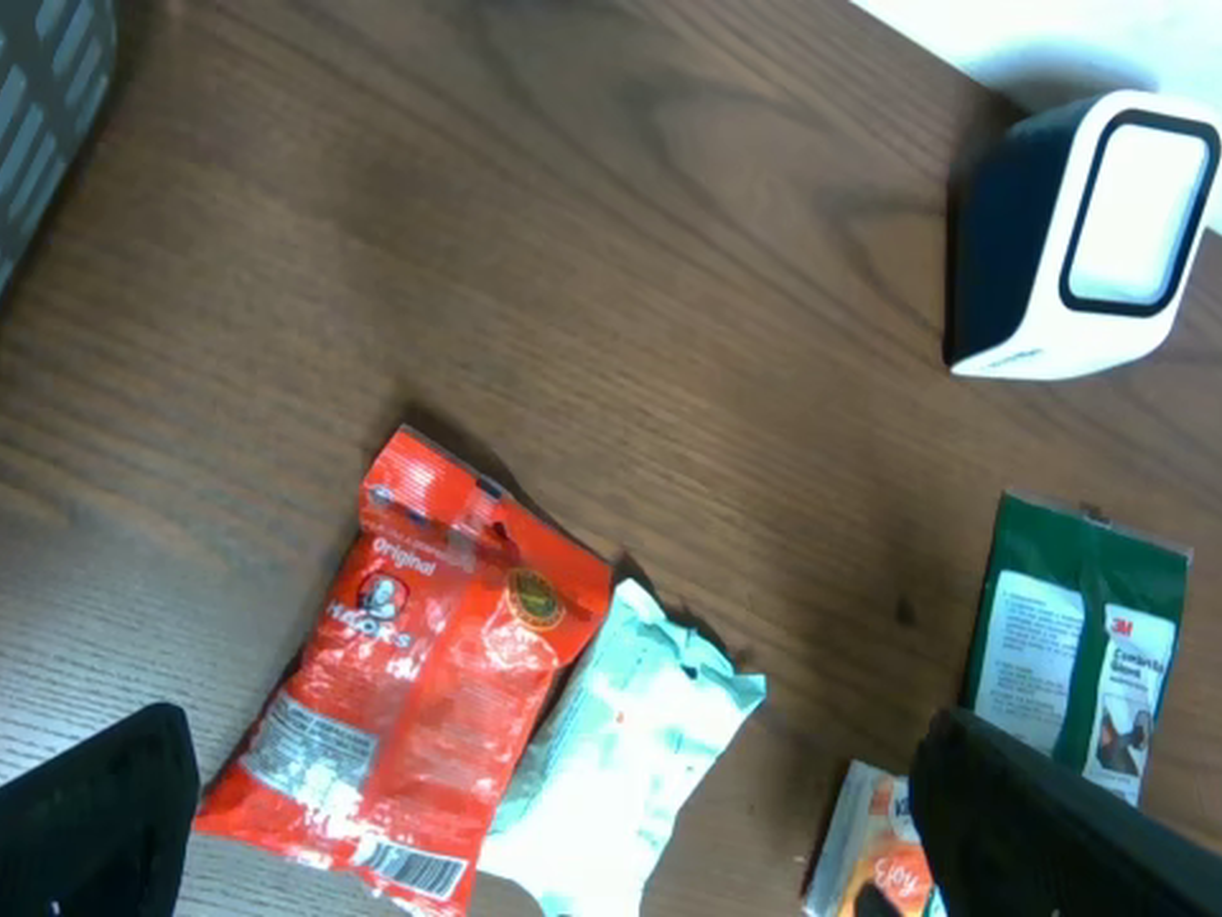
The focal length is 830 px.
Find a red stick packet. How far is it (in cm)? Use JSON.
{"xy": [365, 785], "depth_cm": 29.7}
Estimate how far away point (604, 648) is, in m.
0.341
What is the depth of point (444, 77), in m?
0.344
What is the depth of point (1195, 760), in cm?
47.4
